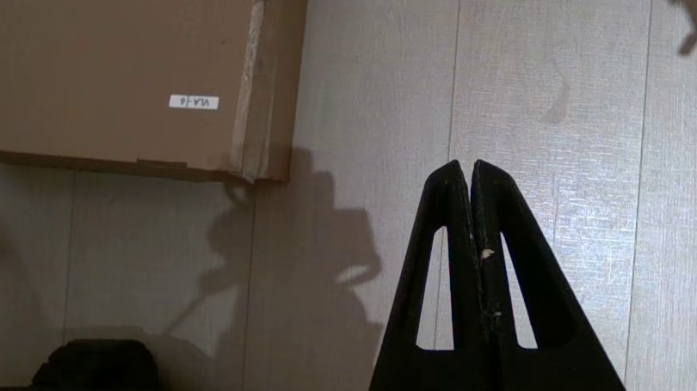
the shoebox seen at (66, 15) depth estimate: 0.49 m
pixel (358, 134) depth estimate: 0.56 m
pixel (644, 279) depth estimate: 0.51 m
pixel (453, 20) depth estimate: 0.54 m
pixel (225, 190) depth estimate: 0.60 m
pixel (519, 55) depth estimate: 0.53 m
